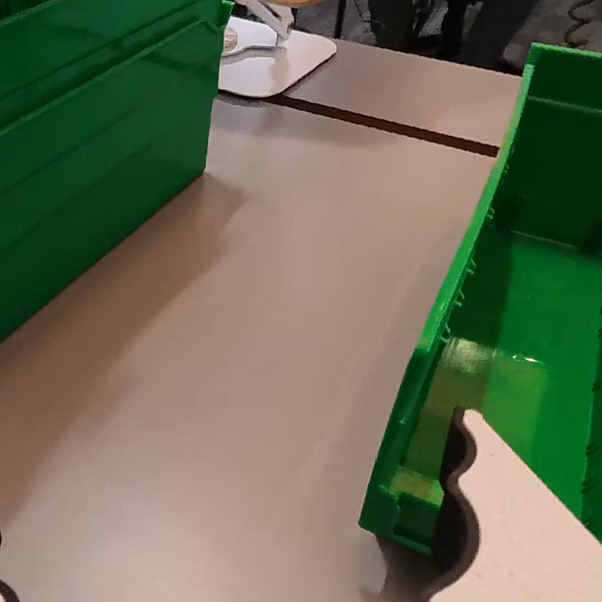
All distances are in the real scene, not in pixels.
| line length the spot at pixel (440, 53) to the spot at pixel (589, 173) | 209.8 cm |
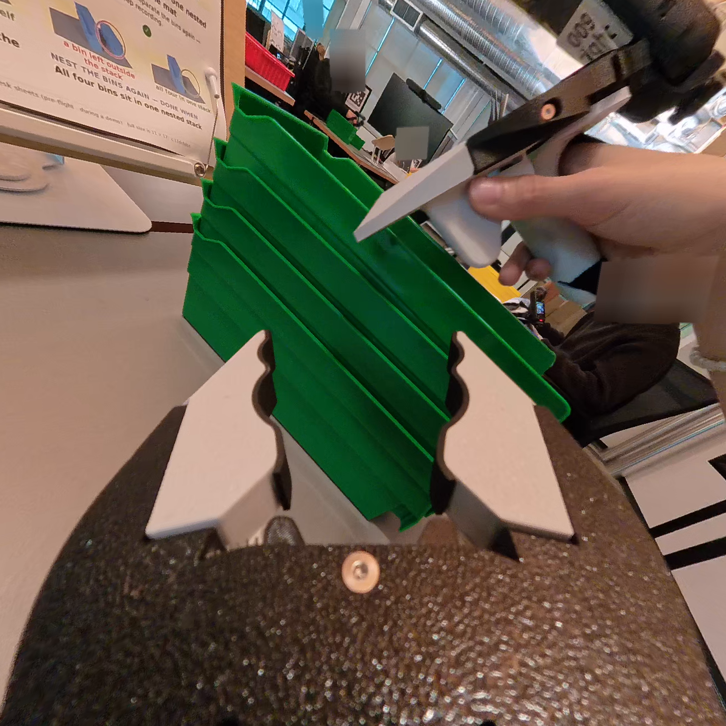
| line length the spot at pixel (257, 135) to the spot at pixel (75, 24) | 15.3 cm |
